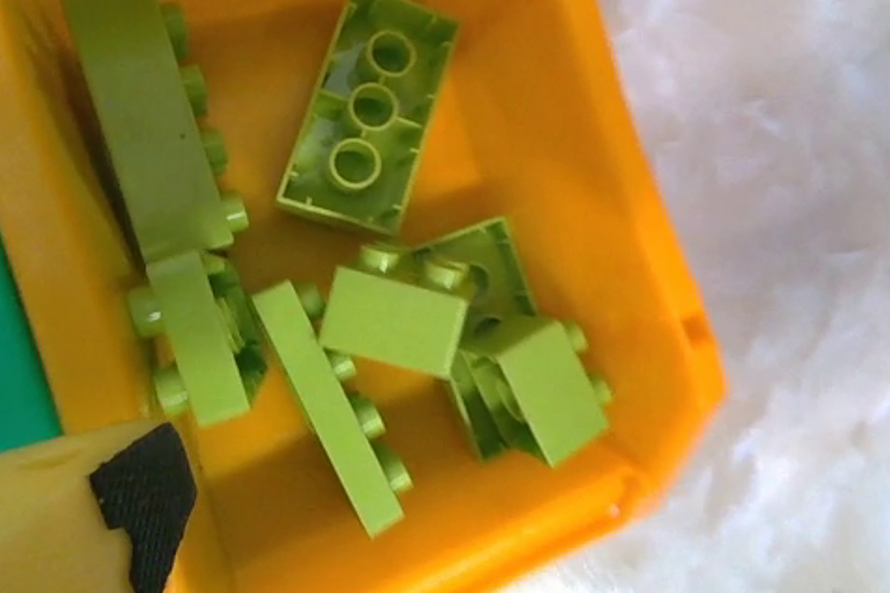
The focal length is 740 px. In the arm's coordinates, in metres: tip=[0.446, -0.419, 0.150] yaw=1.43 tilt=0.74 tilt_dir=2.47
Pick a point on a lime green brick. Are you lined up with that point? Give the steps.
Lime green brick: at (397, 309)
Spot straight below the gripper: (359, 384)
Error right in the picture ≈ 0.000 m
Error up in the picture ≈ 0.020 m
Picture right, in the arm's axes = (cos(yaw), sin(yaw)) = (cos(1.43), sin(1.43)) = (0.140, 0.990)
Picture up, in the arm's axes = (-sin(yaw), cos(yaw)) = (-0.990, 0.140)
Move = error right × picture right + error up × picture up = 0.000 × (0.140, 0.990) + 0.020 × (-0.990, 0.140) = (-0.020, 0.003) m
New position = tip + move = (0.446, -0.419) + (-0.020, 0.003) = (0.426, -0.416) m
Length of the move = √((-0.020)² + 0.003²) = 0.02022 m
Lined up (within 0.02 m)? 0.02022 ≥ 0.02, so no
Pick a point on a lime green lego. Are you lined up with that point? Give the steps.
Lime green lego: at (356, 156)
Spot straight below the gripper: (359, 384)
Error right in the picture ≈ -0.007 m
Error up in the picture ≈ 0.061 m
Picture right, in the arm's axes = (cos(yaw), sin(yaw)) = (cos(1.43), sin(1.43)) = (0.140, 0.990)
Picture up, in the arm's axes = (-sin(yaw), cos(yaw)) = (-0.990, 0.140)
Move = error right × picture right + error up × picture up = -0.007 × (0.140, 0.990) + 0.061 × (-0.990, 0.140) = (-0.061, 0.002) m
New position = tip + move = (0.446, -0.419) + (-0.061, 0.002) = (0.385, -0.417) m
Length of the move = √((-0.061)² + 0.002²) = 0.061 m
Lined up (within 0.02 m)? 0.061 ≥ 0.02, so no
